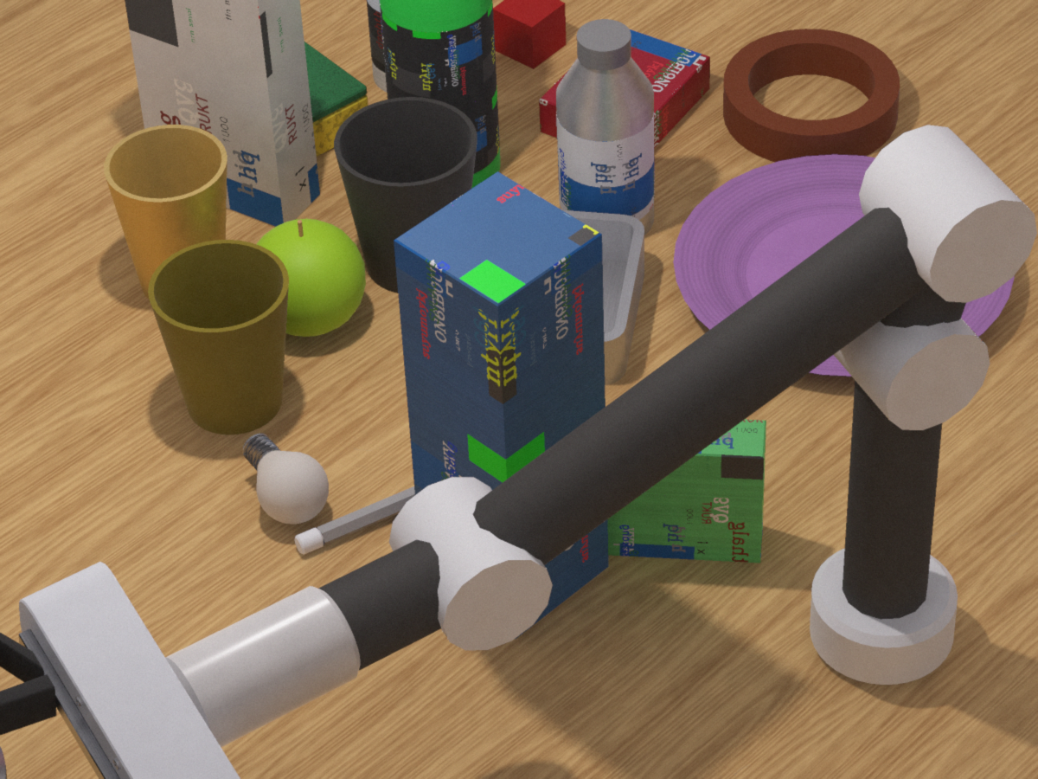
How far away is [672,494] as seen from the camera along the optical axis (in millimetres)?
1461

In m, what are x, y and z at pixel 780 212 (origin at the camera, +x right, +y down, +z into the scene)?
(0.151, -0.102, 1.681)

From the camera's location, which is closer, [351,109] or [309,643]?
[309,643]

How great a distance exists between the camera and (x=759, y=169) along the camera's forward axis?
1.698 metres

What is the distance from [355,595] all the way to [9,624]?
269 millimetres

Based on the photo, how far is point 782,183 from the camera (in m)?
1.693

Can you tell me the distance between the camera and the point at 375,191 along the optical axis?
1.589 meters

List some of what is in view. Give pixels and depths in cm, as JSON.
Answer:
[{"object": "bulb", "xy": [286, 480], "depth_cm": 149.6}]

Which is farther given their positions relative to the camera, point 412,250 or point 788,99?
point 788,99

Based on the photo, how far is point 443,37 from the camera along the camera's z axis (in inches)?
64.23

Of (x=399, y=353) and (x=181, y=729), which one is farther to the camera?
(x=399, y=353)

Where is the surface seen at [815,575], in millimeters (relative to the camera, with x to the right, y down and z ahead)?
(147, 92, 1440)

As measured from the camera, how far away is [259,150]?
1.662 meters

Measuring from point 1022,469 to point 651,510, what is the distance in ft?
0.684

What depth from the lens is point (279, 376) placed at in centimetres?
156.4

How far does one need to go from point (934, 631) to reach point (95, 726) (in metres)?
0.417

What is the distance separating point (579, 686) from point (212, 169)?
391mm

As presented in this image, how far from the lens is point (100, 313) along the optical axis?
5.407 ft
